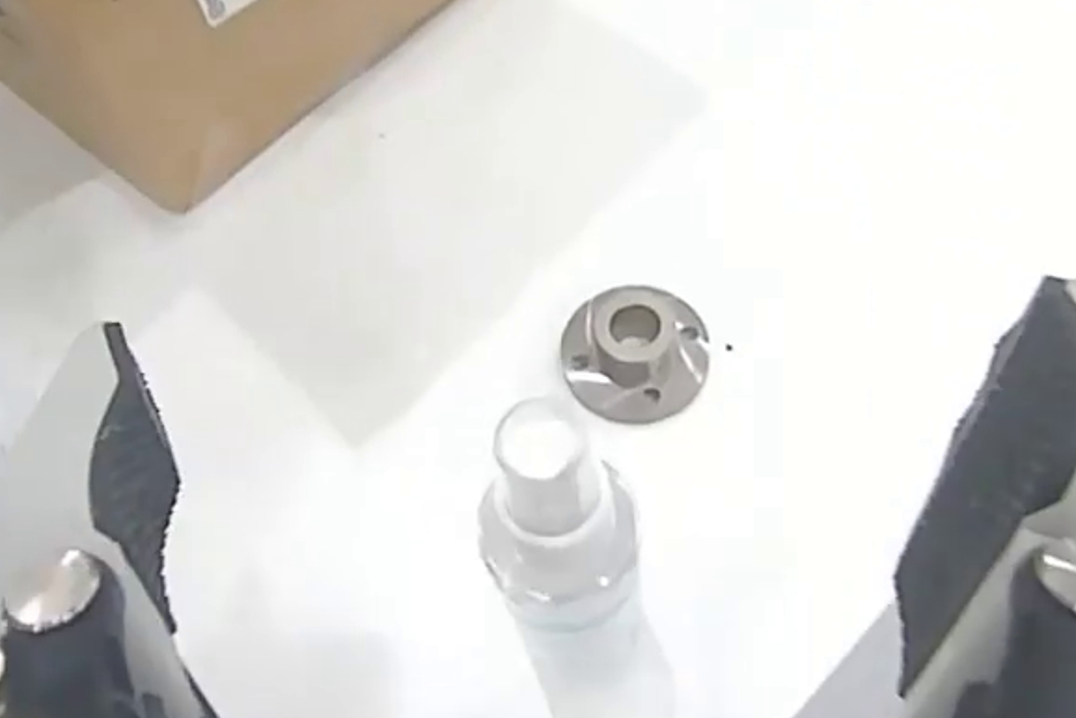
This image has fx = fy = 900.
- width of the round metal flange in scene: 6cm
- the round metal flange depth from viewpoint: 32cm
